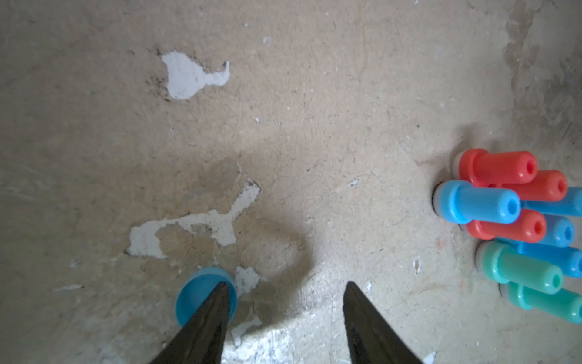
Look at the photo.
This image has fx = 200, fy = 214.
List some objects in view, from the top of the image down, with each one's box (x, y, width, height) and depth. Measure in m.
1. red plastic bottle: [453, 149, 85, 38], 0.130 m
2. blue plastic bottle: [433, 180, 88, 44], 0.126 m
3. blue plastic cup: [175, 267, 62, 59], 0.092 m

